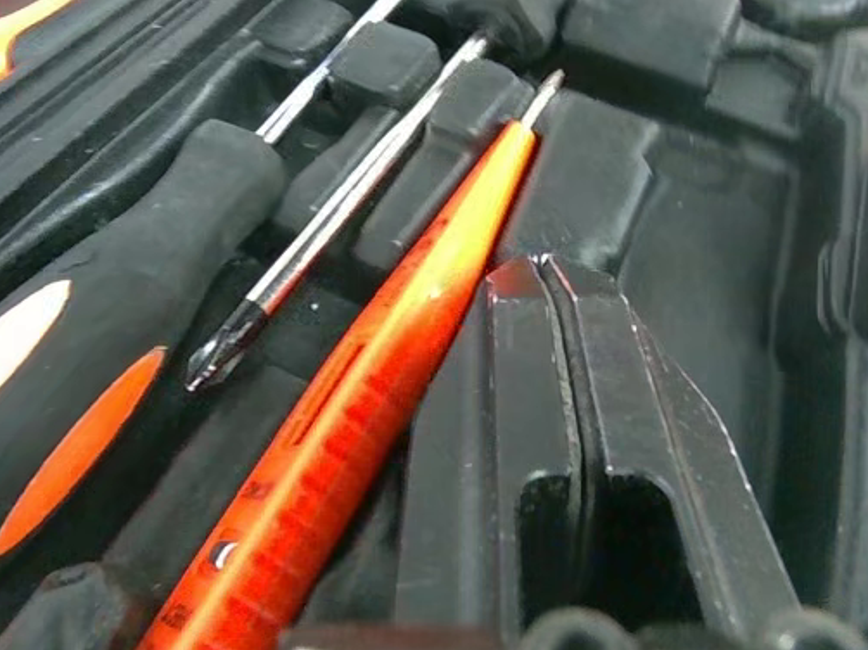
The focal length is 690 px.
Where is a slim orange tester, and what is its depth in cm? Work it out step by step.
Location: (363, 415)
Edge pixels: (316, 376), (400, 432)
Span in the image = sqrt((400 - 316)^2 + (432 - 376)^2) = 101 px
True span: about 1.4 cm
Distance from the camera = focal length * true span / span in the image = 690 * 1.4 / 101 = 9.6 cm
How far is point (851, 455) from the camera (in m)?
0.094
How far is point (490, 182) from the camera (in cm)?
11.7
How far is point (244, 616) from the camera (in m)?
0.077
